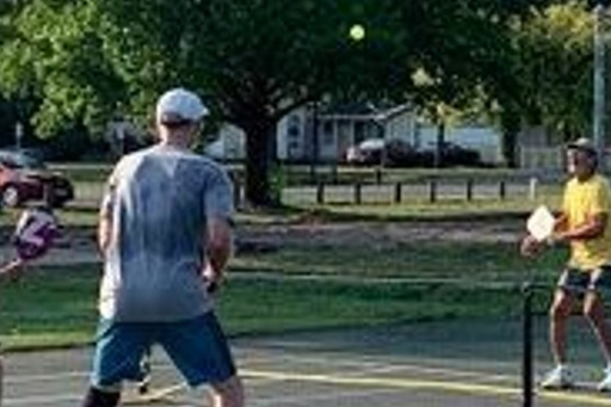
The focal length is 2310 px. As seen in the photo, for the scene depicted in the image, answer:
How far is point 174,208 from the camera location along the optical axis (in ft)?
34.5

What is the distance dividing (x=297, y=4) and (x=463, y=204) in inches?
421

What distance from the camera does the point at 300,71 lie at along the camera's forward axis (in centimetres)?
5337

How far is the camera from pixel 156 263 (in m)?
10.5

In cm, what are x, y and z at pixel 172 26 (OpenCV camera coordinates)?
(-295, -392, 5180)

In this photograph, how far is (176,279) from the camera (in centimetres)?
1051

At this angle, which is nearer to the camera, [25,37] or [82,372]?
[82,372]

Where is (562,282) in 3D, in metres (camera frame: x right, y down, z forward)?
(1.96, 0.60, 17.50)

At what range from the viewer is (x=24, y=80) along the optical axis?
190ft

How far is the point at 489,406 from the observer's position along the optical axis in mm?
16416

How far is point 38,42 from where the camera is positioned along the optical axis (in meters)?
54.7

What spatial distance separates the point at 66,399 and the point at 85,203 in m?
44.5

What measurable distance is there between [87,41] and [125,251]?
140ft

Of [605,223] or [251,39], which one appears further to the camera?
[251,39]

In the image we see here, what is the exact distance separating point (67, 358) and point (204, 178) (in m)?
10.8

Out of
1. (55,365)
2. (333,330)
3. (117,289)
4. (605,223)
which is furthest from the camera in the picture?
(333,330)

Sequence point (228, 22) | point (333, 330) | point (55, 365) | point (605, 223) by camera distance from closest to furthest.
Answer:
1. point (605, 223)
2. point (55, 365)
3. point (333, 330)
4. point (228, 22)

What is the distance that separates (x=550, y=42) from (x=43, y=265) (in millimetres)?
41418

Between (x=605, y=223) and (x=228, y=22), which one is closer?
(x=605, y=223)

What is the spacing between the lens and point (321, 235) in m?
44.9

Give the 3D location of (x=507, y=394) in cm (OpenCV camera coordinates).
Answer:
(150, 142, 1708)

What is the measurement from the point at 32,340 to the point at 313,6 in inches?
1191

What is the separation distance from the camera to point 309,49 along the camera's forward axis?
52219mm
